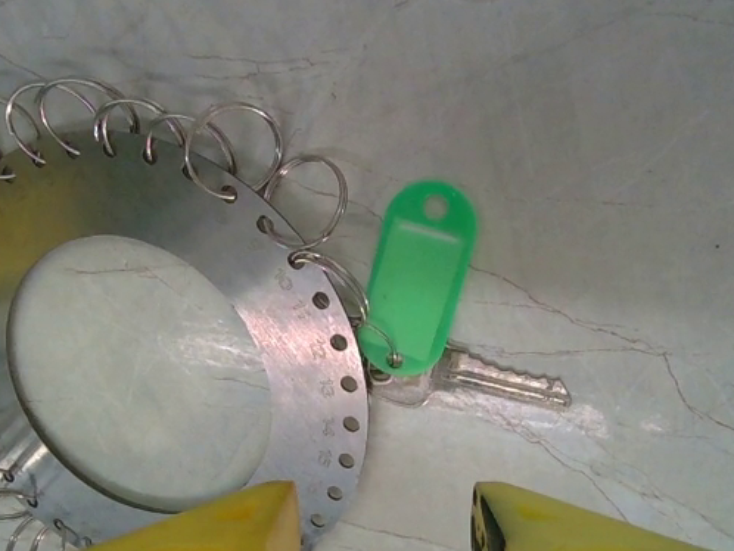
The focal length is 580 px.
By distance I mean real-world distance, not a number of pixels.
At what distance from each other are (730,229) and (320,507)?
0.13 metres

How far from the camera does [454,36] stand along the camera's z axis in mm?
127

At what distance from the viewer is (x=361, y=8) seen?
130 mm

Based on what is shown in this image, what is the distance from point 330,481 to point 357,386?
0.105 ft

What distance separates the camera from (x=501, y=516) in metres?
0.07

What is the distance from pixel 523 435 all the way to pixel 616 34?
0.10m

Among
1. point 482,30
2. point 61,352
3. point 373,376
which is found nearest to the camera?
point 482,30

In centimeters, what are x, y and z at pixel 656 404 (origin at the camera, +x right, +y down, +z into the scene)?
(7.0, 3.1, 13.7)

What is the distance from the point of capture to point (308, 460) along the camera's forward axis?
0.16 m

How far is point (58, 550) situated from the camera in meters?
0.20

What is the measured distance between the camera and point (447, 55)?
128mm

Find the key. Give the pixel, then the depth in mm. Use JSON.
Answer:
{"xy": [515, 380], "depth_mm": 143}

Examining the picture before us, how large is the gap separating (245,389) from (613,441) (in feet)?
0.32

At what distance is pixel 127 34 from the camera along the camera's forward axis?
143 mm

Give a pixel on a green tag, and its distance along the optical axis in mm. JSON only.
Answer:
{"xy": [419, 276], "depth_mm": 140}

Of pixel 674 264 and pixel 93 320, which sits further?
pixel 93 320

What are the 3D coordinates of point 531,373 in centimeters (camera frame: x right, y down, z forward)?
(4.1, 2.4, 14.2)

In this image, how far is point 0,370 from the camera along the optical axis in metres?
0.18

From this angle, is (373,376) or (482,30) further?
(373,376)
